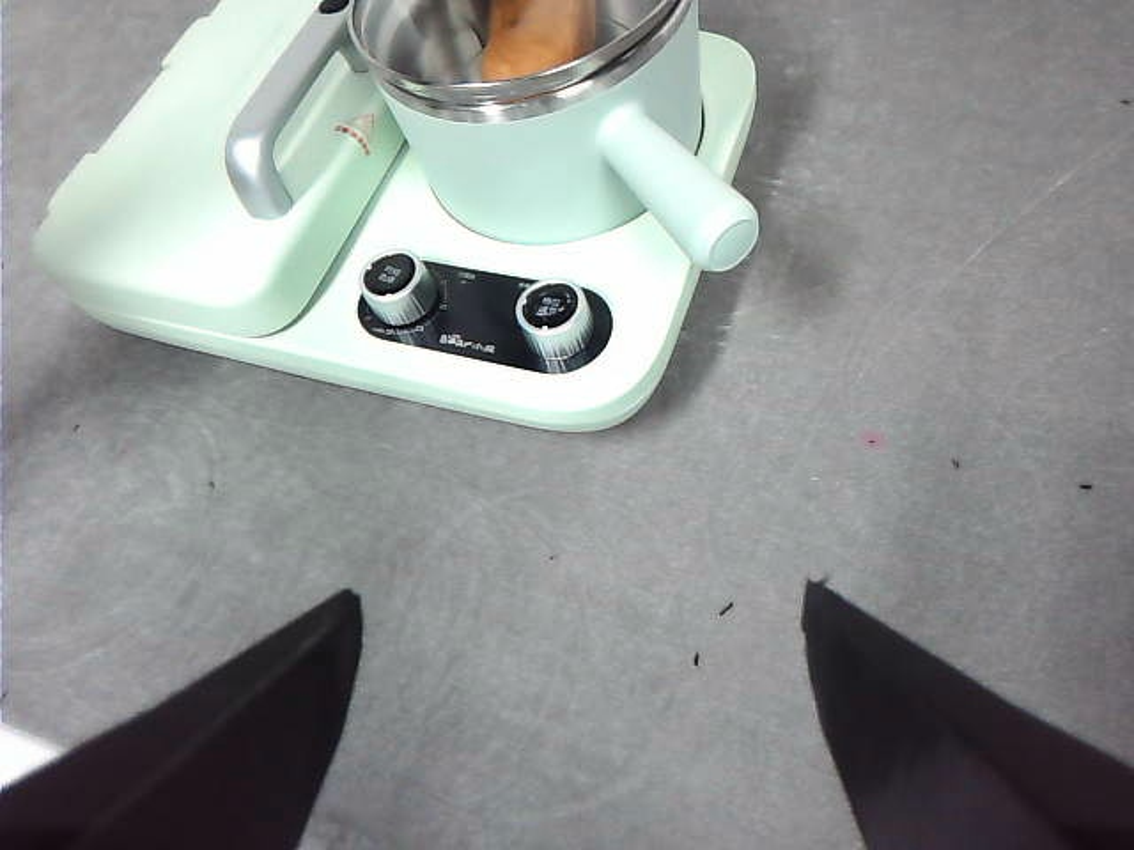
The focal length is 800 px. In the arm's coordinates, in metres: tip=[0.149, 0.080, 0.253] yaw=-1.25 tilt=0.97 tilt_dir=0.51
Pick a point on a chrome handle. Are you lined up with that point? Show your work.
Chrome handle: pixel (250, 151)
Going straight down, the gripper lands at: (730, 813)
Gap right in the picture ≈ -0.187 m
Gap up in the picture ≈ 0.272 m
Picture right, in the arm's axes = (cos(yaw), sin(yaw)) = (cos(-1.25), sin(-1.25)) = (0.315, -0.949)
Picture up, in the arm's axes = (-sin(yaw), cos(yaw)) = (0.949, 0.315)
Move = gap right * picture right + gap up * picture up = -0.187 * (0.315, -0.949) + 0.272 * (0.949, 0.315) = (0.199, 0.263) m
New position = tip + move = (0.149, 0.080) + (0.199, 0.263) = (0.348, 0.343) m
Distance to move = sqrt(0.199^2 + 0.263^2) = 0.330 m
Lined up (within 0.02 m)? 0.330 >= 0.02, so no
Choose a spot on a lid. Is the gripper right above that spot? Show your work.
Lid: pixel (147, 234)
Going straight down, the gripper lands at: (730, 813)
Gap right in the picture ≈ -0.266 m
Gap up in the picture ≈ 0.265 m
Picture right, in the arm's axes = (cos(yaw), sin(yaw)) = (cos(-1.25), sin(-1.25)) = (0.315, -0.949)
Picture up, in the arm's axes = (-sin(yaw), cos(yaw)) = (0.949, 0.315)
Move = gap right * picture right + gap up * picture up = -0.266 * (0.315, -0.949) + 0.265 * (0.949, 0.315) = (0.168, 0.336) m
New position = tip + move = (0.149, 0.080) + (0.168, 0.336) = (0.317, 0.416) m
Distance to move = sqrt(0.168^2 + 0.336^2) = 0.376 m
Lined up (within 0.02 m)? 0.376 >= 0.02, so no
